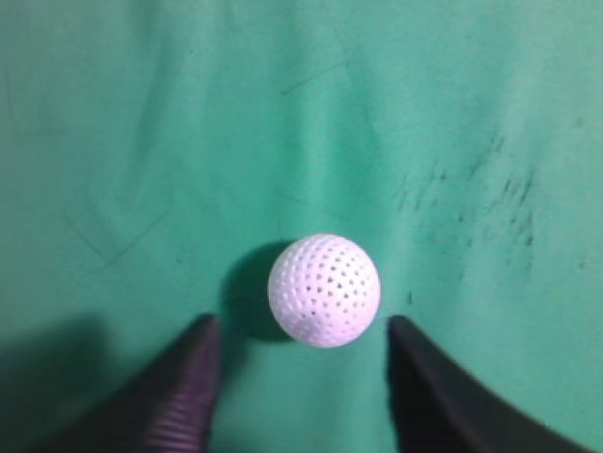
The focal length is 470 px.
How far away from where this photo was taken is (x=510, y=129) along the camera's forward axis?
0.612 feet

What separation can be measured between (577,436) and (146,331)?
8.6 cm

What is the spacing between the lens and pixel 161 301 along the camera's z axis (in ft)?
0.655

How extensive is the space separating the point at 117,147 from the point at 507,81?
161mm

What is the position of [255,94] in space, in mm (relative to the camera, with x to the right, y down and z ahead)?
(-19, -54, 191)

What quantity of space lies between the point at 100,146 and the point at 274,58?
0.081 m

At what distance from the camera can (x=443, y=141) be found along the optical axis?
189mm

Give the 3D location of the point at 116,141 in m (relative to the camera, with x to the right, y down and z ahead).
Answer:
(-0.077, -0.036, 0.196)

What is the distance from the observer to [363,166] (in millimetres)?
191

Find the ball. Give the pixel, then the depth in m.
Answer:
(324, 290), 0.155 m

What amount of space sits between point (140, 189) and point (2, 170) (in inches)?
2.34

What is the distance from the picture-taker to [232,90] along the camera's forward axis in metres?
0.191

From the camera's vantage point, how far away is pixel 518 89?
0.608 ft

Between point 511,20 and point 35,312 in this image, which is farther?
point 35,312

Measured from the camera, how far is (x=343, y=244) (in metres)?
0.168

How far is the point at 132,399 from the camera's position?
0.097 m
